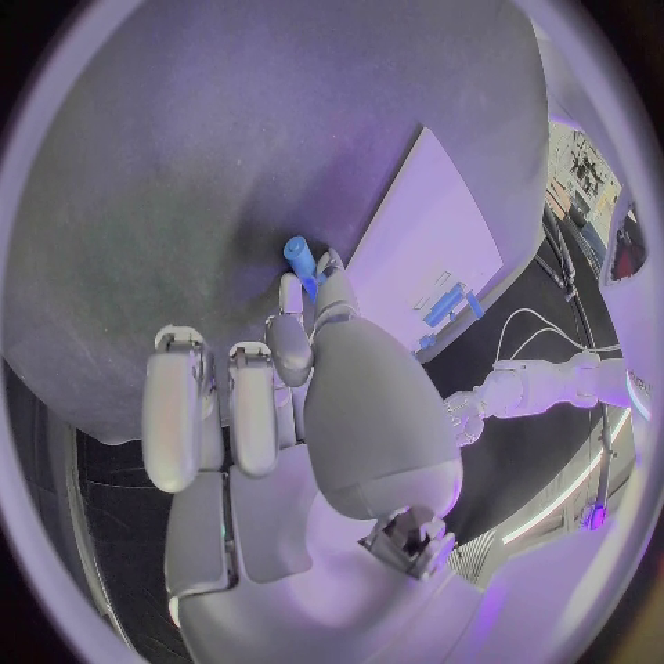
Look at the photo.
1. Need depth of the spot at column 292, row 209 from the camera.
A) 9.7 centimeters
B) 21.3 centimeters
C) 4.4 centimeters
A)
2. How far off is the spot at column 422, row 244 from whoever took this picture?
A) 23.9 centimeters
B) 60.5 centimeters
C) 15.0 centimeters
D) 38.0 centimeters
C)
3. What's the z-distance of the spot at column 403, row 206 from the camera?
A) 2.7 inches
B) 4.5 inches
B)
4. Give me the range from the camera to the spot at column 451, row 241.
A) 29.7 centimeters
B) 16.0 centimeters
B)
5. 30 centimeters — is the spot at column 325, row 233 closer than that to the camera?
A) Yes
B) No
A)
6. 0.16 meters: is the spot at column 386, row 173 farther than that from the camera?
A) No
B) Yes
A)
